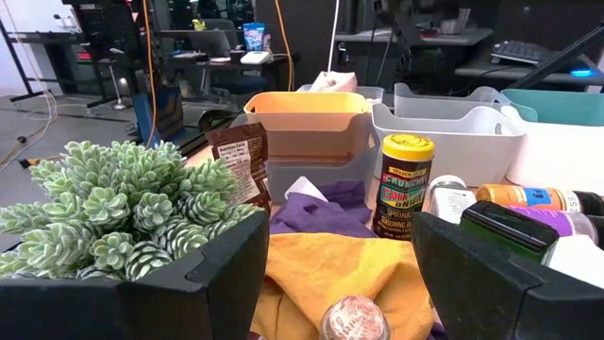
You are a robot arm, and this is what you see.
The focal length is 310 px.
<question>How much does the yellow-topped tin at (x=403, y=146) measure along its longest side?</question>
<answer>about 5 centimeters</answer>
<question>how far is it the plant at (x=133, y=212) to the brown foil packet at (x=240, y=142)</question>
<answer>about 11 centimeters</answer>
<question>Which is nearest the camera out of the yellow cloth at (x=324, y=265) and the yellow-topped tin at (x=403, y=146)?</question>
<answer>the yellow cloth</answer>
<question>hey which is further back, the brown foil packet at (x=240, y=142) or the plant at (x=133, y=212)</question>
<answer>the brown foil packet</answer>
